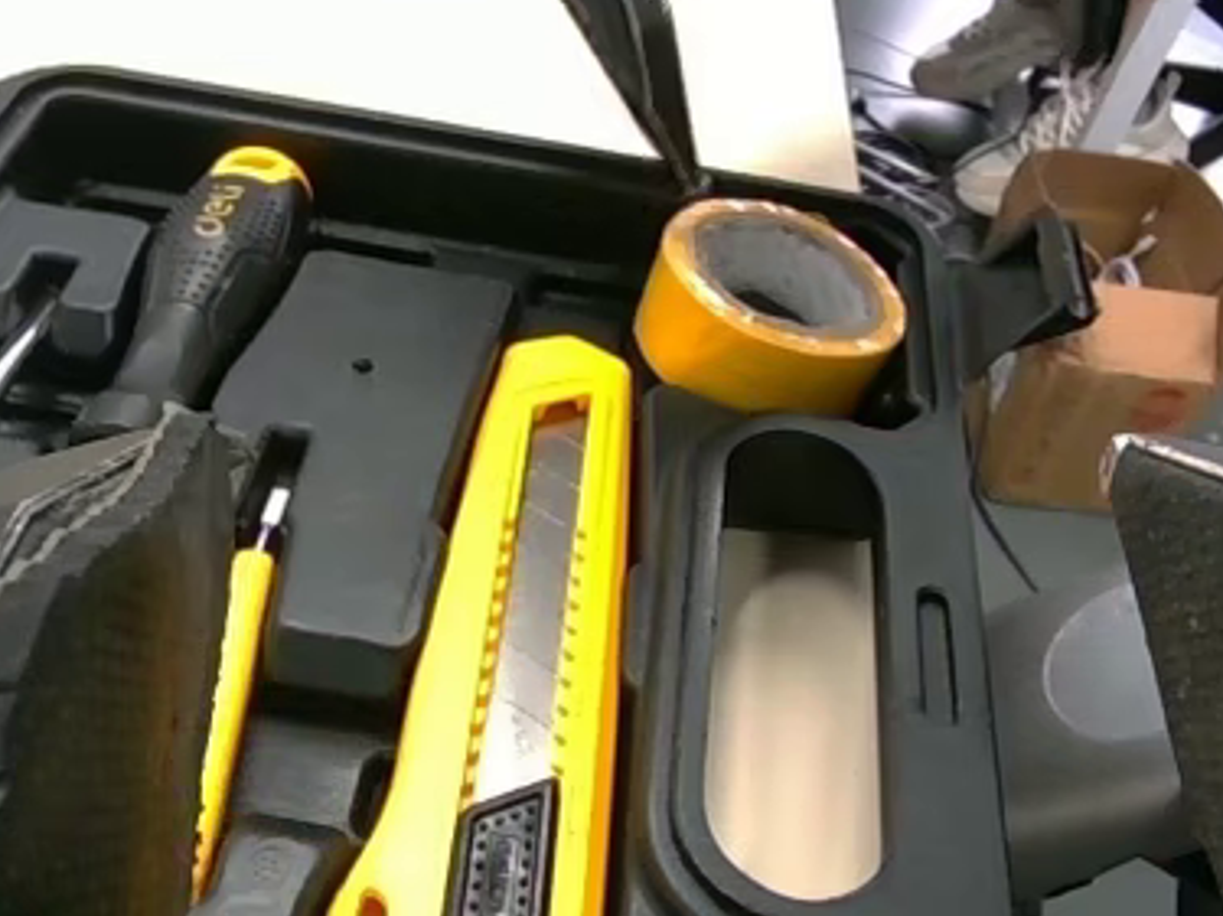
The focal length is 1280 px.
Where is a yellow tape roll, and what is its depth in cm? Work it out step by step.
Position in the image: (768, 314)
Endpoints: (654, 271), (889, 352)
Apparent size = √((889 − 654)² + (352 − 271)²) = 249 px
True size ≈ 4.4 cm
Distance from the camera = focal length × true size ÷ apparent size = 1280 × 4.4 ÷ 249 = 22.6 cm
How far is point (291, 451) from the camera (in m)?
0.212
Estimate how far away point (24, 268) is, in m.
0.226
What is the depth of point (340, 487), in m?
0.204
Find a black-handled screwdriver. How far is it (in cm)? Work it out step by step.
Position in the image: (223, 252)
Endpoints: (148, 281), (250, 332)
Apparent size = √((250 − 148)² + (332 − 281)²) = 114 px
True size ≈ 1.9 cm
Distance from the camera = focal length × true size ÷ apparent size = 1280 × 1.9 ÷ 114 = 21.3 cm
